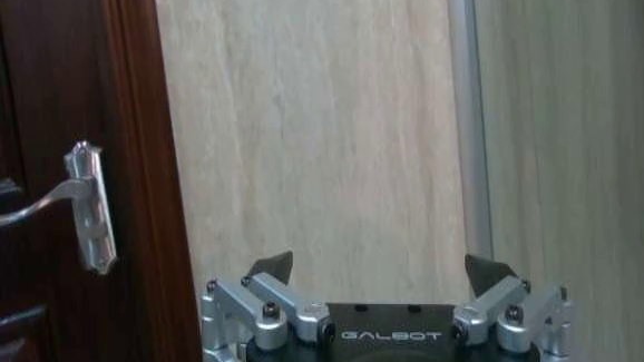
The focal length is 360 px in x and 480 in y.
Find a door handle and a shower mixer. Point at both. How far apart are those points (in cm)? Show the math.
Door handle: at (83, 188), depth ~ 51.0 cm
Shower mixer: at (281, 348), depth ~ 12.6 cm
Offset across the image ~ 36.6 cm
Depth offset = 51.0 - 12.6 = 38.4 cm
Distance = sqrt(offset across the image**2 + depth offset**2) = sqrt(36.6**2 + 38.4**2) = 53.0 cm
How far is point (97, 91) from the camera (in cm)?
54.1
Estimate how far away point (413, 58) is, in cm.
67.8
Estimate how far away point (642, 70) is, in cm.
103.9
